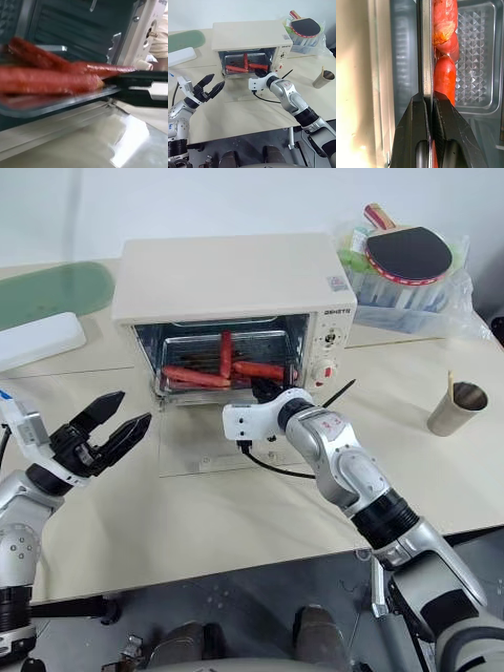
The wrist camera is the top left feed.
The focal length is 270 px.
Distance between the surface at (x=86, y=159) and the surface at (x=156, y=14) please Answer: My estimate is 22.7cm.
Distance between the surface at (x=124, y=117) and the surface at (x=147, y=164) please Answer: My estimate is 12.1cm.
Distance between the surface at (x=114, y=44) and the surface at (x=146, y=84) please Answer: My estimate is 13.7cm.
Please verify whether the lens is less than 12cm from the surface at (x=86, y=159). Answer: no
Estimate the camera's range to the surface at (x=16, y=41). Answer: Around 35.2cm.
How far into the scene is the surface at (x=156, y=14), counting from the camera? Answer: Approximately 39.1cm.
